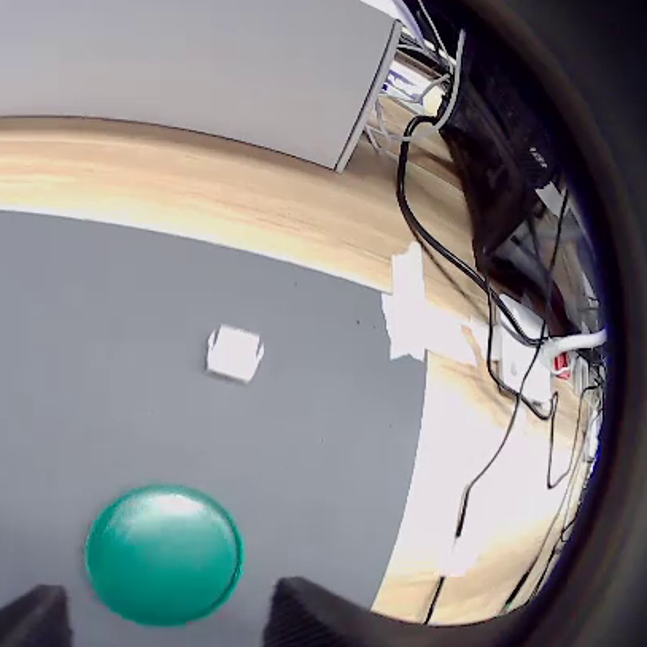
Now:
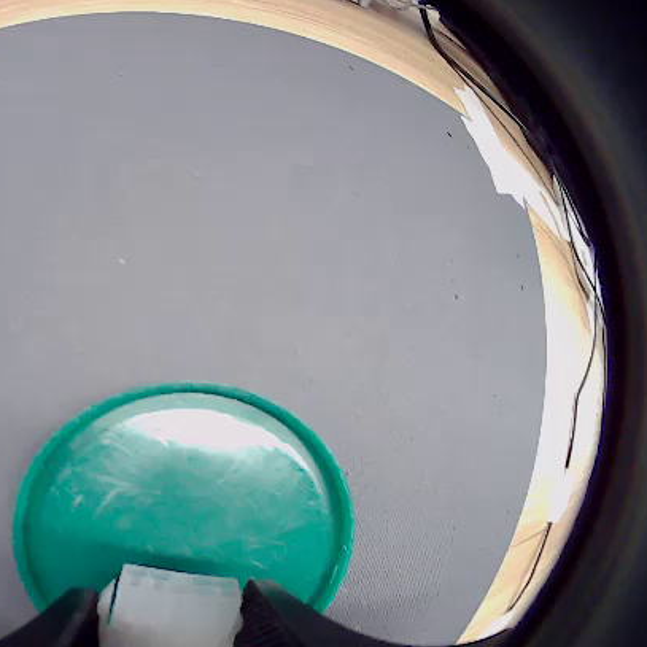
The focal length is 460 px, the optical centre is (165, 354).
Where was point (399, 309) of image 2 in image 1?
[279, 449]
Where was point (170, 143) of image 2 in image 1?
[170, 361]
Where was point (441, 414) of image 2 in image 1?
[301, 500]
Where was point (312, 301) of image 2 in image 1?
[230, 447]
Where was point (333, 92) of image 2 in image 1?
[270, 313]
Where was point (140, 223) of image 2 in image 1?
[153, 407]
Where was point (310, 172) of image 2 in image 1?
[241, 378]
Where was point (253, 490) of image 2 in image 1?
[196, 527]
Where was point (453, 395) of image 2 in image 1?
[311, 490]
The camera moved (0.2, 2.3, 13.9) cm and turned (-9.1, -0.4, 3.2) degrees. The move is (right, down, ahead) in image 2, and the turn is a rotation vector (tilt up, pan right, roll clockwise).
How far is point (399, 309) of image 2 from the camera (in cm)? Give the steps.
Match in image 1: (279, 449)
Lens distortion: too large to triangulate
Depth: about 10.7 cm
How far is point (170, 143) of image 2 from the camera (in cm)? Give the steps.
Match in image 1: (170, 361)
Lens distortion: too large to triangulate
Depth: about 11.5 cm
